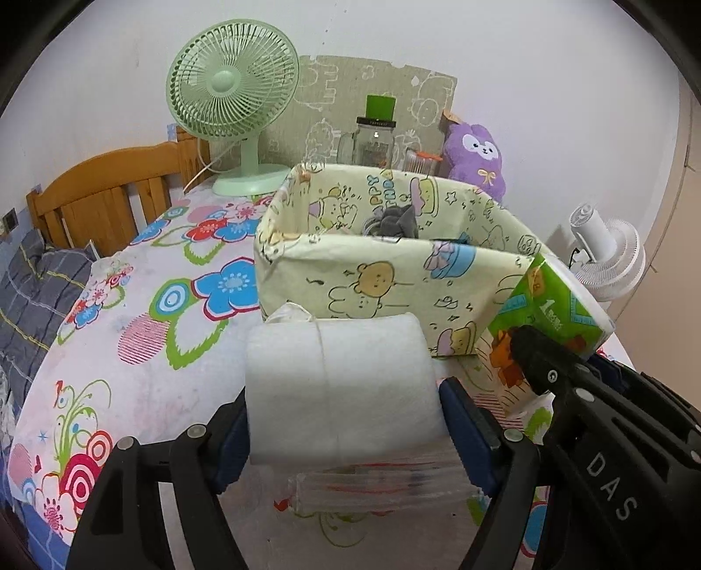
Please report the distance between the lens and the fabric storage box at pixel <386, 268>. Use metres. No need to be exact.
0.13 metres
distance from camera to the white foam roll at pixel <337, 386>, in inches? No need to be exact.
4 inches
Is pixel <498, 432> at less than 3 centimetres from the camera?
no
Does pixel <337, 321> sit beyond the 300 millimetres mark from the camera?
no
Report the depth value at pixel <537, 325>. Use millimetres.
106 millimetres
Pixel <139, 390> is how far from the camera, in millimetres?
149 millimetres
